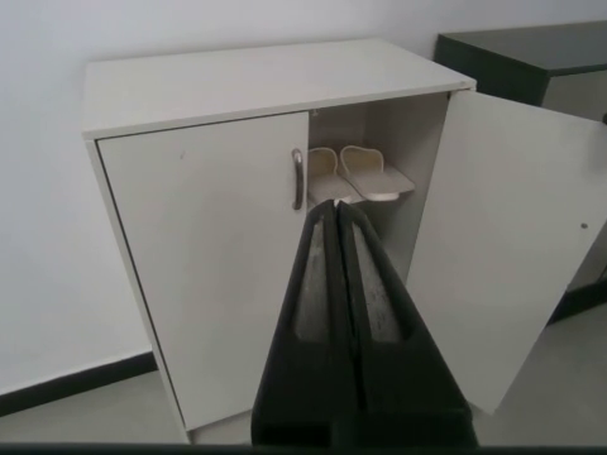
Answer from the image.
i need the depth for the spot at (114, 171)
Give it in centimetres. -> roughly 45 centimetres
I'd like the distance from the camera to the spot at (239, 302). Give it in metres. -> roughly 0.63 metres
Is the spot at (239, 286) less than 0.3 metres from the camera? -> no
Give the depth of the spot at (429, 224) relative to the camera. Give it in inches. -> roughly 28 inches
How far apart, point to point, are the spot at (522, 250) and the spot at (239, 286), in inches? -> roughly 17 inches
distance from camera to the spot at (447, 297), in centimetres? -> roughly 74 centimetres
